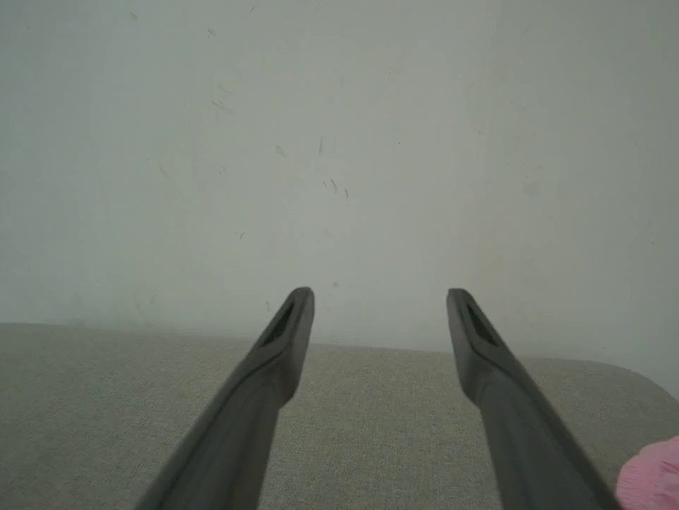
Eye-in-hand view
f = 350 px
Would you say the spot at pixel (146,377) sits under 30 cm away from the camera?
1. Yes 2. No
2
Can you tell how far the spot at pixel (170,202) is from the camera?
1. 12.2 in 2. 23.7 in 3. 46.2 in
2
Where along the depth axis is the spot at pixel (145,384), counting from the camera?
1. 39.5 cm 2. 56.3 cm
1
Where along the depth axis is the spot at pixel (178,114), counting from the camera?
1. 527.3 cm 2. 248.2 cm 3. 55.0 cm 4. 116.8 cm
3
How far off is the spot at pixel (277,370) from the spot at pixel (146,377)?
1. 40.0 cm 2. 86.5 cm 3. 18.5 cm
1
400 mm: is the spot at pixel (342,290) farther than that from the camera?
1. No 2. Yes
2
